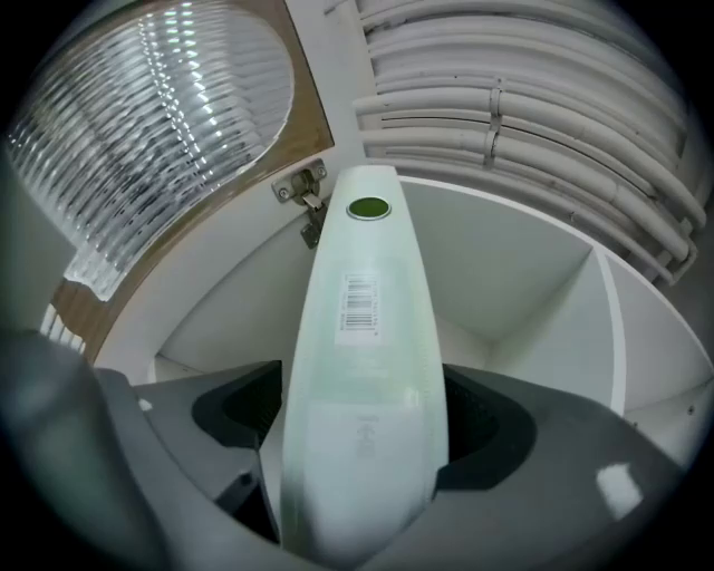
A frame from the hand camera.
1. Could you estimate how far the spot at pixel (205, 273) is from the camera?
112 mm
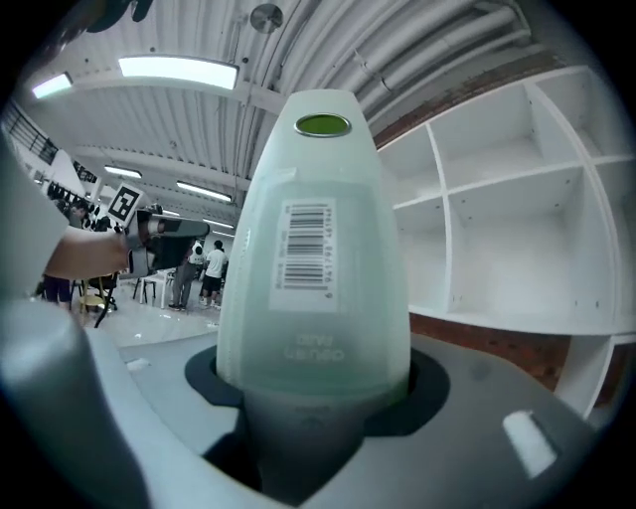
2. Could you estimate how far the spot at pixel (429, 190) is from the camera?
574 mm
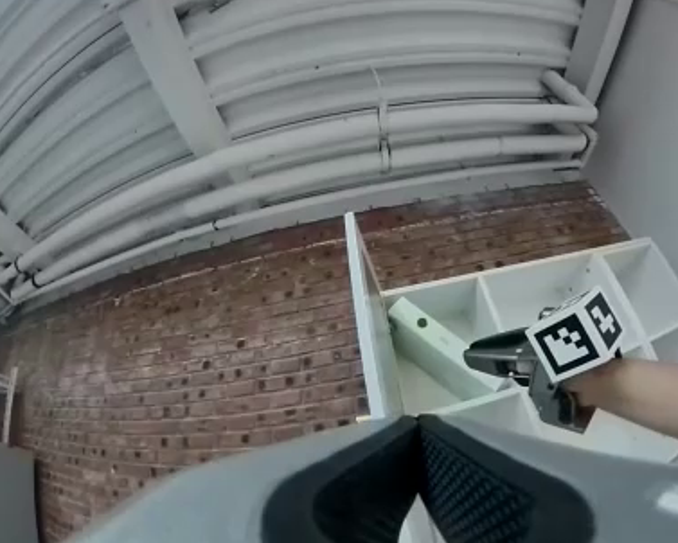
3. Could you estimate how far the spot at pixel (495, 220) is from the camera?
1116 mm
